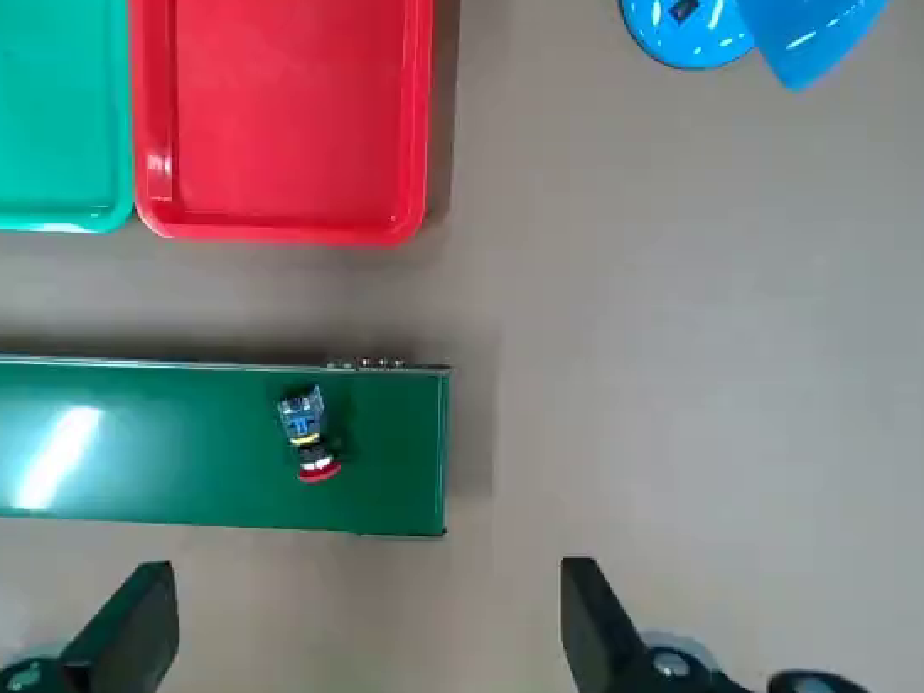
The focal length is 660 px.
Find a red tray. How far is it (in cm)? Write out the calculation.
Location: (282, 36)
Edges: (134, 85), (429, 85)
Span in the image = 429 − 134 = 295 px
Physical span ≈ 25.9 cm
Distance = focal length × physical span / span in the image = 660 × 25.9 / 295 = 57.9 cm
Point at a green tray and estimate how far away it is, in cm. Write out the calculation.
Location: (49, 439)
Edges: (154, 522), (158, 364)
Span in the image = √((158 − 154)² + (522 − 364)²) = 158 px
Physical span ≈ 14.9 cm
Distance = focal length × physical span / span in the image = 660 × 14.9 / 158 = 62.2 cm
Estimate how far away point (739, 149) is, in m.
0.592
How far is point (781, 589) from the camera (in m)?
0.667
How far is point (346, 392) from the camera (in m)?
0.575
